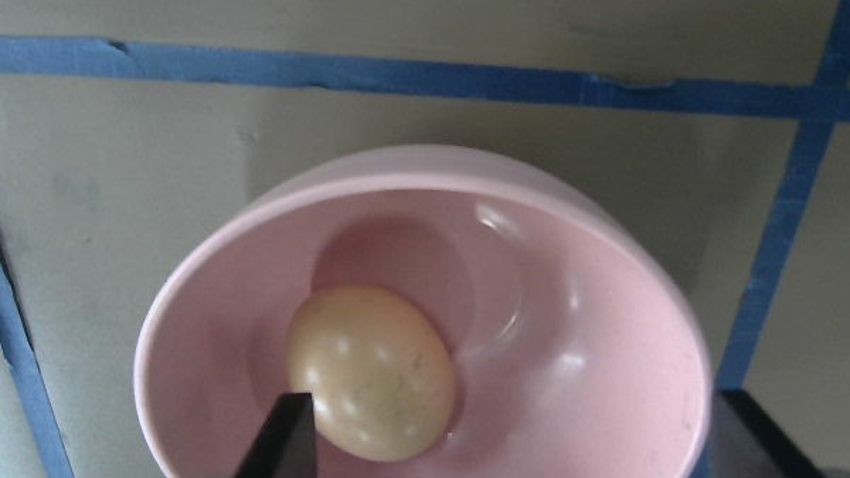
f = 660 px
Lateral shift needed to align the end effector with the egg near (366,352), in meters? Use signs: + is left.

+0.037

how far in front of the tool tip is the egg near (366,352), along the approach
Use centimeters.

2.0

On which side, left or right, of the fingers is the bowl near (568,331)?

right

